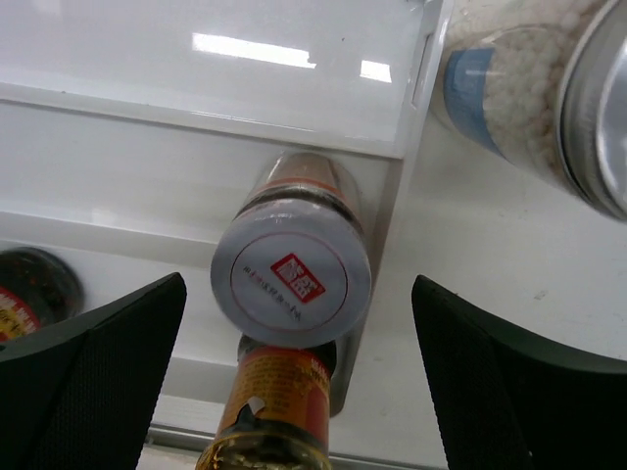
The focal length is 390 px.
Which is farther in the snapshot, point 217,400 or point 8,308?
point 217,400

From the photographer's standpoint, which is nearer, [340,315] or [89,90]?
[340,315]

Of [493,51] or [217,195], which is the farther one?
[217,195]

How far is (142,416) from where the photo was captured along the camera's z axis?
114 millimetres

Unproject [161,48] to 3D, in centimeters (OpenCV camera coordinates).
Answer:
(-8.0, -10.1, 20.0)

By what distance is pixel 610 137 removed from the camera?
72mm

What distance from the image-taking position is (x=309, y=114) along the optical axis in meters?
0.210

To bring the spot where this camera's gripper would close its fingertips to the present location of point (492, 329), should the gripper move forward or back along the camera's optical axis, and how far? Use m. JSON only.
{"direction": "back", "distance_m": 0.057}

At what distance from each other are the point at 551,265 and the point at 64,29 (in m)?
0.314

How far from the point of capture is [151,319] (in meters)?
0.119

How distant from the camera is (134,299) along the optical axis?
0.375ft

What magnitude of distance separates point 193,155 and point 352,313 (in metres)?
0.138

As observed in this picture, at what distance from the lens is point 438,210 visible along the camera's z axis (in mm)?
234

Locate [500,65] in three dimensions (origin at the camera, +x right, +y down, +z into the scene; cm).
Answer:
(5.6, -5.3, 11.4)

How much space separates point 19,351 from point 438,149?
0.207 meters

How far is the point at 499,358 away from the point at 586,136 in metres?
0.048

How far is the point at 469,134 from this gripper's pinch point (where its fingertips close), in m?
0.092

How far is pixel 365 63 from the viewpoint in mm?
198

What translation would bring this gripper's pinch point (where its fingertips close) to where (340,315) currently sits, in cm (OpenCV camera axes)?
(1.7, 1.3, 0.1)

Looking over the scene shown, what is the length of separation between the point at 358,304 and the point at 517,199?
0.140 metres

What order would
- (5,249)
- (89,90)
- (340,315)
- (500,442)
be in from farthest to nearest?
(5,249) > (89,90) > (340,315) > (500,442)

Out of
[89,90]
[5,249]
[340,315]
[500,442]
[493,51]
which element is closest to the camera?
[500,442]

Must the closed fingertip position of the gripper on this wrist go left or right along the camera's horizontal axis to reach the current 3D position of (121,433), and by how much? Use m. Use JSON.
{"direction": "left", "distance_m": 0.045}

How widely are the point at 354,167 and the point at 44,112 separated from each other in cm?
18.1

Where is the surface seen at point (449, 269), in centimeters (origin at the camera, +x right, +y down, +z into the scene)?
(8.8, 1.9, 25.0)

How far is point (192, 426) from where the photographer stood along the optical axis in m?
0.329

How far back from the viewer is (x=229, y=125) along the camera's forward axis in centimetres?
21.5
